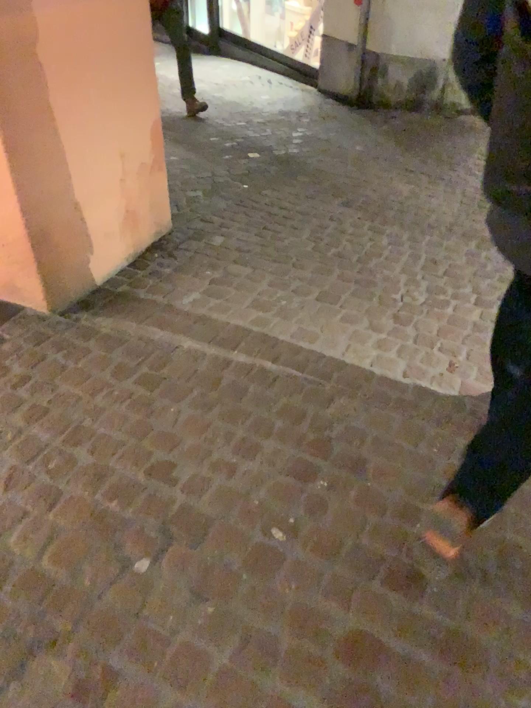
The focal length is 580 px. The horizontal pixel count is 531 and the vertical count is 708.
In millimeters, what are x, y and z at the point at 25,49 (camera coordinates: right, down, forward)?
(-757, -938, 1846)

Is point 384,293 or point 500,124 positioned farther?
point 384,293

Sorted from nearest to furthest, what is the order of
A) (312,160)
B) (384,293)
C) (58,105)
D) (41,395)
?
1. (41,395)
2. (58,105)
3. (384,293)
4. (312,160)

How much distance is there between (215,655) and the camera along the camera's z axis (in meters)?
1.27

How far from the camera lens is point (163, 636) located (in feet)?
4.27

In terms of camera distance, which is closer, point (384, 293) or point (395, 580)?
point (395, 580)

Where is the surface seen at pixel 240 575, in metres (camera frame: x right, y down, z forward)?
(-0.06, 0.56, 1.42)

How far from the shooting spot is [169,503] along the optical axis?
5.22 ft

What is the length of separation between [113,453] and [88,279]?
97cm

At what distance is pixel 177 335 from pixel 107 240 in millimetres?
593

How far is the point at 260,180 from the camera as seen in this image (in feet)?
12.1

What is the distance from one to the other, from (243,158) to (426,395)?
260cm

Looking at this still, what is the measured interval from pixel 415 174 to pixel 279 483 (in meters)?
2.86

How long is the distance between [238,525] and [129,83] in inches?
72.8

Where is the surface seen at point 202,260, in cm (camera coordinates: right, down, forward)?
(-30, -41, 277)

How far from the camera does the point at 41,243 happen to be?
2.14m

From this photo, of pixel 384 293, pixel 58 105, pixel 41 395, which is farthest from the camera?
pixel 384 293

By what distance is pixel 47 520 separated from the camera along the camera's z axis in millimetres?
1524

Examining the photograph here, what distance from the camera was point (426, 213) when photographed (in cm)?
336

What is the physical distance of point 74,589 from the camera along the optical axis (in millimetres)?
1376

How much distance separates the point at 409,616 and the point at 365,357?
1.03m

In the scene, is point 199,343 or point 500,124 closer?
point 500,124

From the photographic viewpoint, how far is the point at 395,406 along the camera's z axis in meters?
1.98
